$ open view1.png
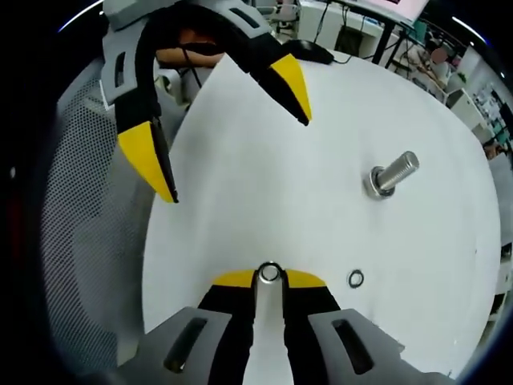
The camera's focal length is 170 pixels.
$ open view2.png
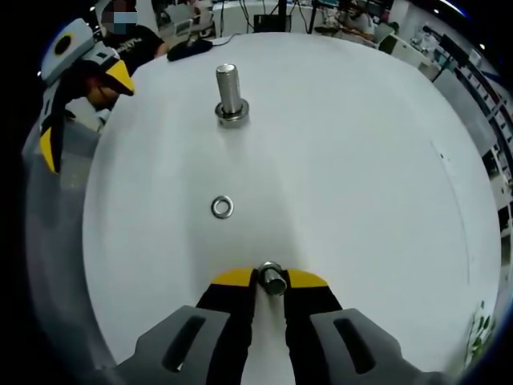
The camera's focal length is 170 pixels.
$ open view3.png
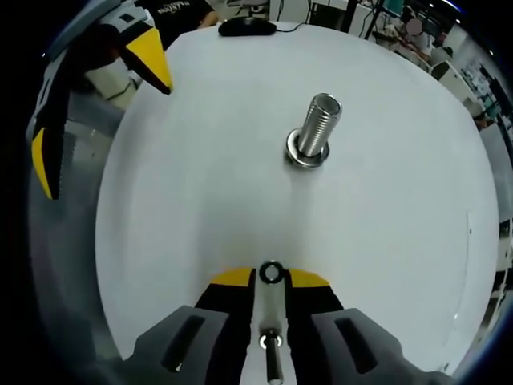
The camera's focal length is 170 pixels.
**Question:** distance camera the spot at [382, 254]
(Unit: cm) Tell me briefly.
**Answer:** Roughly 12.2 cm.

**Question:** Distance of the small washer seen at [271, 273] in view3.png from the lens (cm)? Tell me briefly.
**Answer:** Estimated at 12.1 cm.

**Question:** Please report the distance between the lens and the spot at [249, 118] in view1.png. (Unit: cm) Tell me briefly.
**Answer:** 19.3 cm, roughly.

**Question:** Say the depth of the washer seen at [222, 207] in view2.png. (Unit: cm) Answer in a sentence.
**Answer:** I'd say 14.0 cm.

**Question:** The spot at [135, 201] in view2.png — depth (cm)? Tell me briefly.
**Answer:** Approximately 14.2 cm.

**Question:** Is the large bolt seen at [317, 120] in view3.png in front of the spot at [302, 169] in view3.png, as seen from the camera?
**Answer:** yes

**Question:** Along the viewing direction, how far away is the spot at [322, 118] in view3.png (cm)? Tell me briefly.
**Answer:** Approximately 8.4 cm.

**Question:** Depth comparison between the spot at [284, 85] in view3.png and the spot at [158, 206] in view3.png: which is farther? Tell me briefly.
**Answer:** Looks like the spot at [284, 85] in view3.png.

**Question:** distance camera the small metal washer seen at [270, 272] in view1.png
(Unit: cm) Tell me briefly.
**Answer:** 12.7 cm or so.

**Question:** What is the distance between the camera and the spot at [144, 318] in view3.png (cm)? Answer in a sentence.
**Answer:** The depth is 10.8 cm.

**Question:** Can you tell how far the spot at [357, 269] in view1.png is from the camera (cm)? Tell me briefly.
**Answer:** About 13.5 cm from the camera.

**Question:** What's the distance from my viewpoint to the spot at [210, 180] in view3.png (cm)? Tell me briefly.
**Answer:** Estimated at 13.9 cm.

